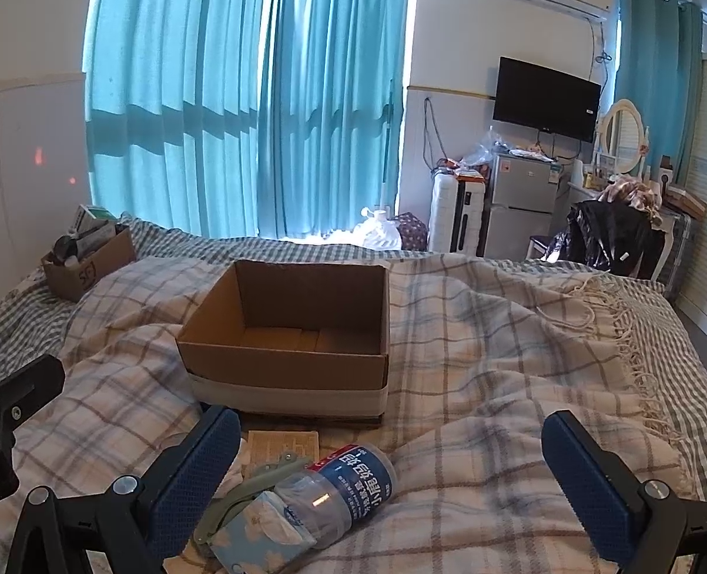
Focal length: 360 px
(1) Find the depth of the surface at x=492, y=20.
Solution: 169.9cm.
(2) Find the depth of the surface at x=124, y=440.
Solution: 27.2cm.
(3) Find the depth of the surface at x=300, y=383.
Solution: 34.5cm.
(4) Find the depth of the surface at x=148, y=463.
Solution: 26.6cm.
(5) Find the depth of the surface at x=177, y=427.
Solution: 32.7cm.
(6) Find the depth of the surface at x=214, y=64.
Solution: 143.1cm.
